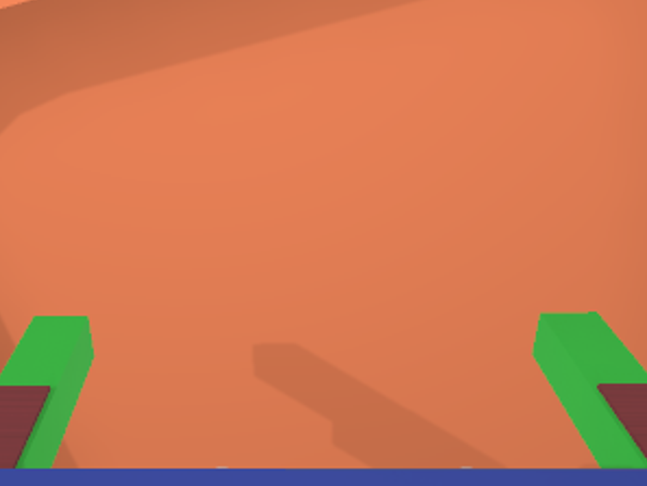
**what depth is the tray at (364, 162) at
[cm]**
18.9 cm or so.

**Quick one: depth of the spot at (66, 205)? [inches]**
I'd estimate 7.4 in.

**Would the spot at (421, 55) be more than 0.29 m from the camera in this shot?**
no

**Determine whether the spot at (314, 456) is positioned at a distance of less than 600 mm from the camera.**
yes

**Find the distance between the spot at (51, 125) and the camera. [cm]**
Roughly 17.7 cm from the viewpoint.

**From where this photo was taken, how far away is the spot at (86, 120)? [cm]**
The depth is 17.7 cm.

